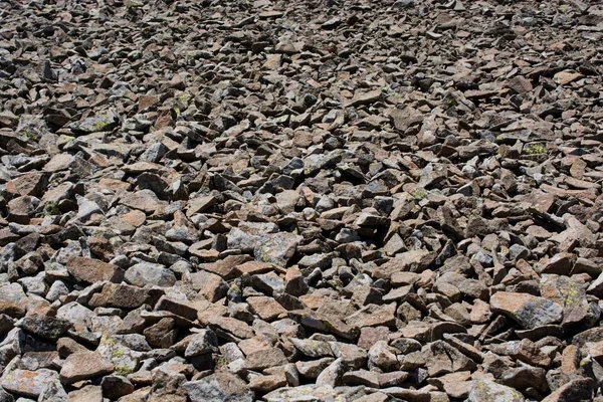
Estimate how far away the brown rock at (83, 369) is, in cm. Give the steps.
Edge pixels: (59, 377), (112, 363)
Real size ≈ 39.9 cm
Size in pixels = sqrt((112 - 59)^2 + (377 - 363)^2) = 55 px
Focal length ≈ 640 px
Depth = focal length * real size / size in pixels = 640 * 39.9 / 55 = 464.3 cm
